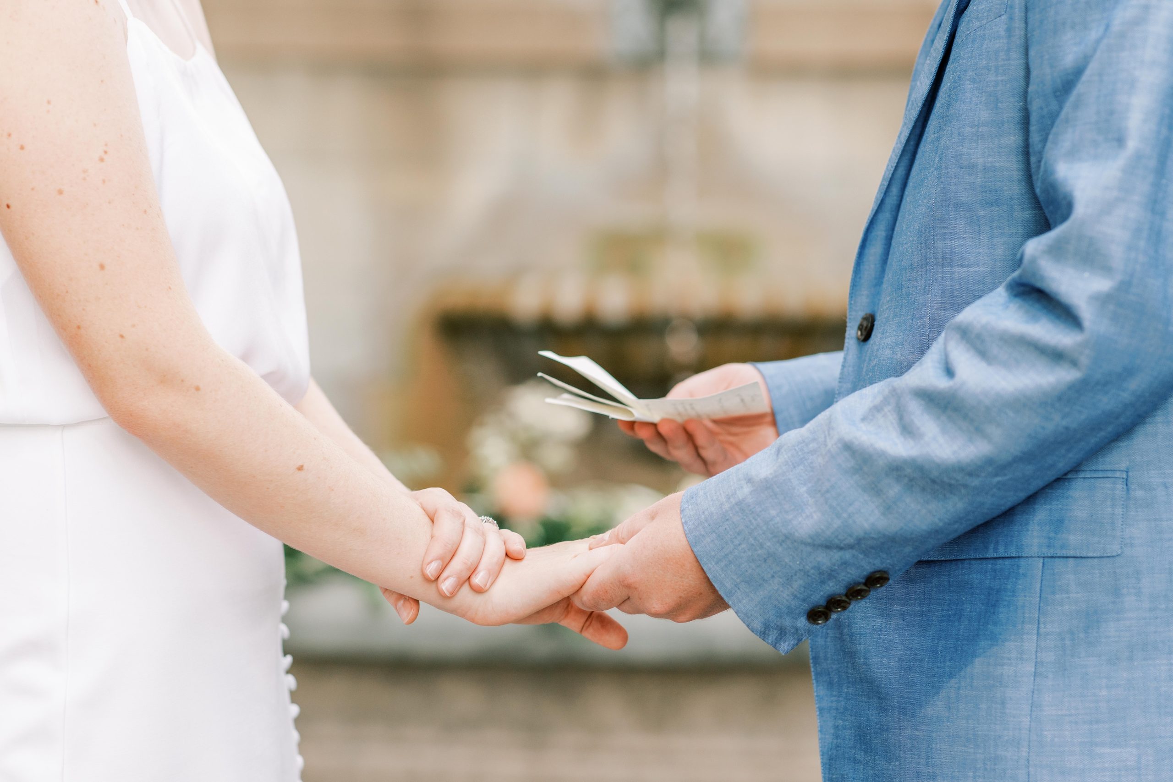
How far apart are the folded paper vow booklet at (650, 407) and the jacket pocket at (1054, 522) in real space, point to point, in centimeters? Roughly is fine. Approximately 40 cm
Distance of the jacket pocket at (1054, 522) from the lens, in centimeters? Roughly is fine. Approximately 98 cm
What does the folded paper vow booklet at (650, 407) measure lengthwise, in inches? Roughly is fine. Approximately 8 in
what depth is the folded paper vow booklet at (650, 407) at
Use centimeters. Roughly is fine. Approximately 127 cm
